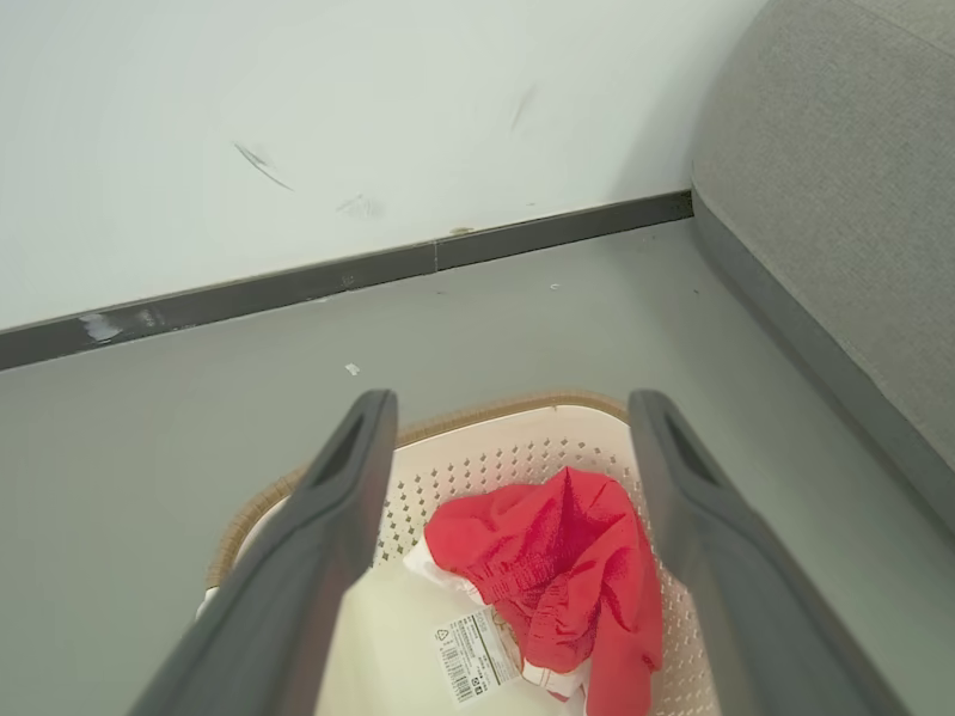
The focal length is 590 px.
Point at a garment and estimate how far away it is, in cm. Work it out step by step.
Location: (539, 549)
Edge pixels: (485, 493), (652, 672)
Apparent size = √((652 - 485)² + (672 - 493)²) = 245 px
Real size ≈ 15.7 cm
Depth = focal length × real size / apparent size = 590 × 15.7 / 245 = 37.8 cm
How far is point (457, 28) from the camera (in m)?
0.51
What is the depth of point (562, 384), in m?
0.59
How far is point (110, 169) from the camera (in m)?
0.49
